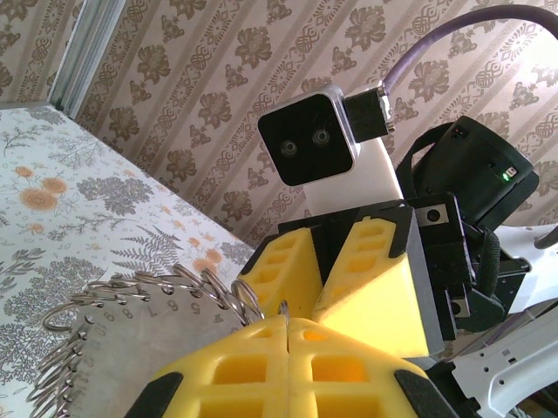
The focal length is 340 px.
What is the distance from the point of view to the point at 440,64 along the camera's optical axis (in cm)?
56.9

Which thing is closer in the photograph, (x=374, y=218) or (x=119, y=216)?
(x=374, y=218)

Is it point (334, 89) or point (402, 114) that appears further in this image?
point (402, 114)

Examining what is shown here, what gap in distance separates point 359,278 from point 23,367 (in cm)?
32.1

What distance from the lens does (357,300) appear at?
0.104 metres

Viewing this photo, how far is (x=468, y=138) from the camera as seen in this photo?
0.689ft

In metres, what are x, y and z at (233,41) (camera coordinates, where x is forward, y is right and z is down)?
(0.600, -0.087, -0.299)

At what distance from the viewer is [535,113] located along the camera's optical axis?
0.576 metres

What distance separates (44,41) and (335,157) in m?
0.626

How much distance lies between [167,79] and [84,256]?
0.383 m

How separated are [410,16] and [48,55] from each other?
618 millimetres

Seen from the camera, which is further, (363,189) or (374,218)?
(363,189)

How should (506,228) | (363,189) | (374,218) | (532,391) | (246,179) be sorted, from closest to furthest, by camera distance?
(374,218)
(363,189)
(506,228)
(532,391)
(246,179)

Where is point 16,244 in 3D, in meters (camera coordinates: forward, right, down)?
(0.365, -0.289, 0.038)

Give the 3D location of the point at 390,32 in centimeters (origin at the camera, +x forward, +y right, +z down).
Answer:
(56.3, 18.1, -29.6)

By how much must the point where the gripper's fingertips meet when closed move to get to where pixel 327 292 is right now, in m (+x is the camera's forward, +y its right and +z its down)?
(0.016, 0.013, -0.008)

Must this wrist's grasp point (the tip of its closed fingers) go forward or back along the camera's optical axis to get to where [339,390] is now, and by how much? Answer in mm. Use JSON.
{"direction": "back", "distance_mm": 35}

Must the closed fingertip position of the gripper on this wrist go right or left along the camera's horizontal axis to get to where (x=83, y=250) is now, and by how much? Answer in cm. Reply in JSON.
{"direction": "left", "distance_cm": 24.6}

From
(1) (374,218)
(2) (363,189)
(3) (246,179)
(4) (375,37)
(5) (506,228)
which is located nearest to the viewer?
(1) (374,218)

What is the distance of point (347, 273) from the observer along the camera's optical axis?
4.52 inches

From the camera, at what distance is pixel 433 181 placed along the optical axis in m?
0.220

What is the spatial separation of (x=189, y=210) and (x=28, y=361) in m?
0.364

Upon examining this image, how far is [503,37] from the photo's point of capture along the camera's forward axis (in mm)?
544

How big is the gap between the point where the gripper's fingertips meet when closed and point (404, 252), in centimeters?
4.8

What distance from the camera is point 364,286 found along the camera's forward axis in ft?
0.344

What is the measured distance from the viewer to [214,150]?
67.6 centimetres

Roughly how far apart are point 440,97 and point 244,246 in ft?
1.447
